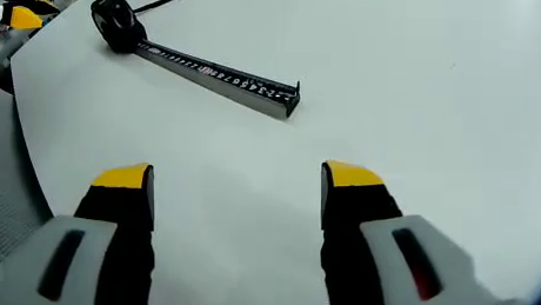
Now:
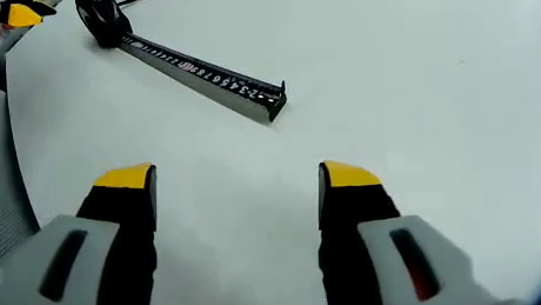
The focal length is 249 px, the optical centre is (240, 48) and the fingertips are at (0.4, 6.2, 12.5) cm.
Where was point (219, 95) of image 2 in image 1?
[237, 96]
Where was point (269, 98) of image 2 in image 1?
[285, 97]
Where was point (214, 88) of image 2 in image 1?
[233, 89]
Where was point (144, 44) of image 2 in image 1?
[161, 50]
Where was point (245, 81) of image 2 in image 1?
[263, 83]
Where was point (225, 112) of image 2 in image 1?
[241, 110]
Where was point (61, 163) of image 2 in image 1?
[75, 161]
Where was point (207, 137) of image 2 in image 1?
[219, 137]
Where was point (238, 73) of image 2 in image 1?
[255, 76]
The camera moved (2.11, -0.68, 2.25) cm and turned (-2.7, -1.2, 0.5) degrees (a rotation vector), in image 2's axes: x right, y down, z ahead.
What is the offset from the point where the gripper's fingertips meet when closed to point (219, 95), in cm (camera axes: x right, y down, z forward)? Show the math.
In image 1: (237, 96)
Lens distortion: small
Without the rotation = (237, 96) rotated by (2.7, 1.2, -0.5) degrees = (243, 84)
Shift in x = 243 - 219 = 24 px
Pixels from centre = 243 - 240 = 3 px
Depth = (focal length * move right - pixels from centre * move ahead) / shift = (249 * 2.11 - 3 * 2.25) / 24 = (525.39 - 6.75) / 24 = 518.64 / 24 = 21.6 cm
Right of the camera = (x - centre x) * depth / focal length = (219 - 240) * 21.6 / 249 = -1.8 cm
Down from the camera = (y - centre y) * depth / focal length = (95 - 48) * 21.6 / 249 = 4.1 cm
Offset = (right, down, depth) - fingertips = (-1.8, 4.1, 21.6) - (0.4, 6.2, 12.5) = (-2.2, -2.1, 9.1) cm
Would closing now pinch that exact spot? no
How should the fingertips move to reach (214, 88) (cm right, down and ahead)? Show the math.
In image 1: (233, 89)
Lens distortion: small
Without the rotation = (233, 89) rotated by (2.7, 1.2, -0.5) degrees = (239, 77)
Shift in x = 239 - 214 = 25 px
Pixels from centre = 239 - 240 = -1 px
Depth = (focal length * move right - pixels from centre * move ahead) / shift = (249 * 2.11 - (-1) * 2.25) / 25 = (525.39 - (-2.25)) / 25 = 527.64 / 25 = 21.1 cm
Right of the camera = (x - centre x) * depth / focal length = (214 - 240) * 21.1 / 249 = -2.2 cm
Down from the camera = (y - centre y) * depth / focal length = (88 - 48) * 21.1 / 249 = 3.4 cm
Offset = (right, down, depth) - fingertips = (-2.2, 3.4, 21.1) - (0.4, 6.2, 12.5) = (-2.6, -2.8, 8.6) cm
Would closing now pinch that exact spot? no
